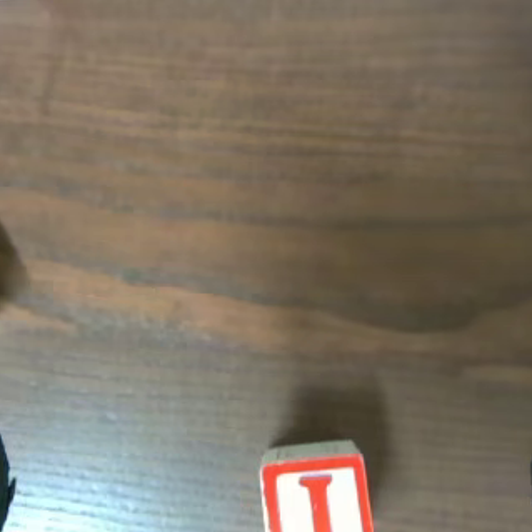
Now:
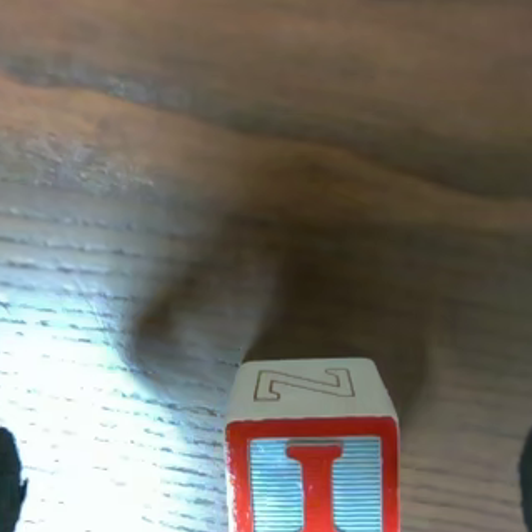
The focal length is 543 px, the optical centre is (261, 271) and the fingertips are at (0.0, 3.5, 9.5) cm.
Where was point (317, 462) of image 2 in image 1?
[317, 489]
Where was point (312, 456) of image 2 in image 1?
[314, 485]
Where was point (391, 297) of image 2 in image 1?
[360, 398]
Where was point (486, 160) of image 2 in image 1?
[405, 311]
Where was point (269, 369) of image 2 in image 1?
[285, 449]
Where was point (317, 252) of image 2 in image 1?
[311, 373]
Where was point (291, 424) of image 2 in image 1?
[300, 465]
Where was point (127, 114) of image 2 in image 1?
[192, 298]
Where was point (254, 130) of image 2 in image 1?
[267, 303]
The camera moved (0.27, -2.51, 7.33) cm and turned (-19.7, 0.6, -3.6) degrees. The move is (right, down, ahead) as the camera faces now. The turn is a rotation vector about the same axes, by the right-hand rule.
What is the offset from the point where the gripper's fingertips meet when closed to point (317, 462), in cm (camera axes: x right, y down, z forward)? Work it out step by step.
In image 1: (317, 489)
Lens distortion: small
With the camera's turn undone = (317, 489) rotated by (19.7, -0.6, 3.6) degrees = (300, 294)
Parallax in y = 294 - 462 = -168 px
Pixels from centre = 294 - 271 = 23 px
Depth = (focal length * move down - pixels from centre * move ahead) / parallax = (543 * (-2.51) - 23 * 7.33) / (-168) = (-1362.93 - 168.59) / (-168) = -1531.52 / (-168) = 9.1 cm
Right of the camera = (x - centre x) * depth / focal length = (317 - 261) * 9.1 / 543 = 0.9 cm
Down from the camera = (y - centre y) * depth / focal length = (462 - 271) * 9.1 / 543 = 3.2 cm
From the fingertips = (right, down, depth) - fingertips = (0.9, 3.2, 9.1) - (0.0, 3.5, 9.5) = (0.9, -0.3, -0.4) cm
Would the fingertips close on that exact spot? yes
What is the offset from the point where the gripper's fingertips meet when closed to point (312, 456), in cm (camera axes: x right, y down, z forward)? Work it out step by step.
In image 1: (314, 485)
Lens distortion: small
With the camera's turn undone = (314, 485) rotated by (19.7, -0.6, 3.6) degrees = (298, 291)
Parallax in y = 291 - 456 = -165 px
Pixels from centre = 291 - 271 = 20 px
Depth = (focal length * move down - pixels from centre * move ahead) / parallax = (543 * (-2.51) - 20 * 7.33) / (-165) = (-1362.93 - 146.6) / (-165) = -1509.53 / (-165) = 9.1 cm
Right of the camera = (x - centre x) * depth / focal length = (312 - 261) * 9.1 / 543 = 0.9 cm
Down from the camera = (y - centre y) * depth / focal length = (456 - 271) * 9.1 / 543 = 3.1 cm
From the fingertips = (right, down, depth) - fingertips = (0.9, 3.1, 9.1) - (0.0, 3.5, 9.5) = (0.9, -0.4, -0.4) cm
Would the fingertips close on that exact spot? yes
